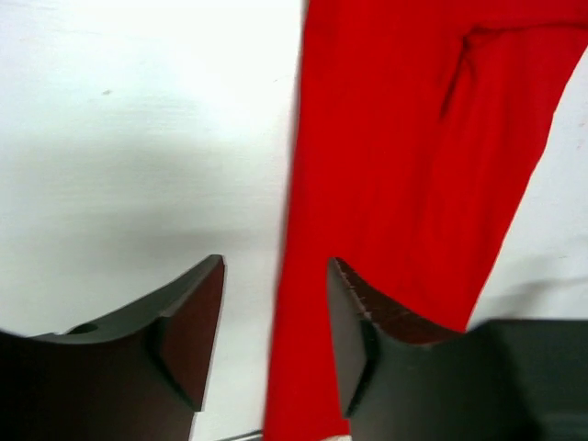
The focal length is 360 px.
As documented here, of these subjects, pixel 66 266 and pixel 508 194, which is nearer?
pixel 66 266

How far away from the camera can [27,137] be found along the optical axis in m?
0.192

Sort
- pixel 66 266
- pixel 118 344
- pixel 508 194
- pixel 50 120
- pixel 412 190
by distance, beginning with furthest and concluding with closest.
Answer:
1. pixel 508 194
2. pixel 412 190
3. pixel 66 266
4. pixel 50 120
5. pixel 118 344

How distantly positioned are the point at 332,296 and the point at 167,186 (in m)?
0.140

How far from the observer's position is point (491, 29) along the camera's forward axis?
25.8cm

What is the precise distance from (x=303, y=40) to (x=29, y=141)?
0.543 ft

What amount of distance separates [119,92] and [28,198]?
0.263 feet

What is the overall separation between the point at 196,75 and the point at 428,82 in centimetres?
16.2

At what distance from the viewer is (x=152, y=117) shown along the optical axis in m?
0.208

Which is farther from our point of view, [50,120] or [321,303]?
[321,303]

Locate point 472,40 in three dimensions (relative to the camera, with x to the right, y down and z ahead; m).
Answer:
(0.133, -0.131, 0.256)

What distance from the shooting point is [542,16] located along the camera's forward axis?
0.871 ft

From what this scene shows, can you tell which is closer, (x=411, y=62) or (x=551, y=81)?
(x=411, y=62)

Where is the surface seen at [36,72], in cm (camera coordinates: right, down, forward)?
(-12.8, -7.8, 18.2)

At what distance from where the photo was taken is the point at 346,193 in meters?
0.268

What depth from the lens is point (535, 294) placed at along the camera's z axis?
405 millimetres

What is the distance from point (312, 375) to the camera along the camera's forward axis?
12.94 inches

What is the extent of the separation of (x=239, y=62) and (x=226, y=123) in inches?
1.42

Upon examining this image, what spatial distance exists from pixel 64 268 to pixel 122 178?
0.069 meters

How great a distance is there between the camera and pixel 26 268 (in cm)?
21.7

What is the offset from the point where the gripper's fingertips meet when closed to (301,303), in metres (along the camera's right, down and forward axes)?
(0.017, 0.048, 0.146)

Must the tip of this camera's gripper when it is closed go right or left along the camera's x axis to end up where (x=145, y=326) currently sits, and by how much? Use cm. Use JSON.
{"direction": "left", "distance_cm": 2.5}

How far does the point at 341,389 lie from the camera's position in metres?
0.110

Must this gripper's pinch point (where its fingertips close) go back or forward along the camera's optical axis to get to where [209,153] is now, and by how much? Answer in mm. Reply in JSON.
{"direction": "forward", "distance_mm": 78}

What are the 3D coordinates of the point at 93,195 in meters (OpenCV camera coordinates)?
(-0.116, -0.017, 0.214)

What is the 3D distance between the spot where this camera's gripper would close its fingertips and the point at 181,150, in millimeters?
111

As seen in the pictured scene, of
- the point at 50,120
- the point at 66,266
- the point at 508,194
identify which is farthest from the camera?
the point at 508,194
